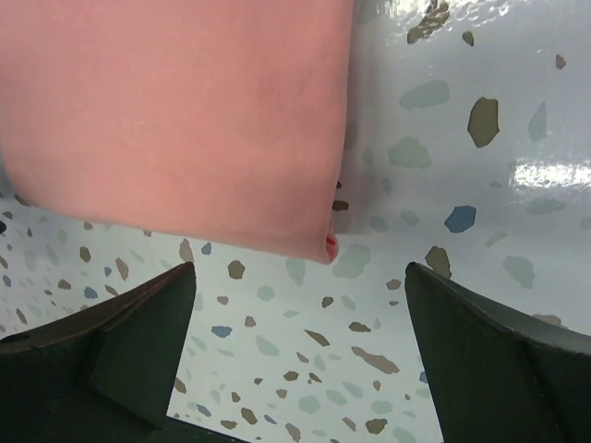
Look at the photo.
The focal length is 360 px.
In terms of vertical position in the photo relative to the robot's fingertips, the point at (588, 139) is further up.
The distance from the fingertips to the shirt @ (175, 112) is 10.2 cm.
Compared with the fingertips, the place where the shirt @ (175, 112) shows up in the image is higher.
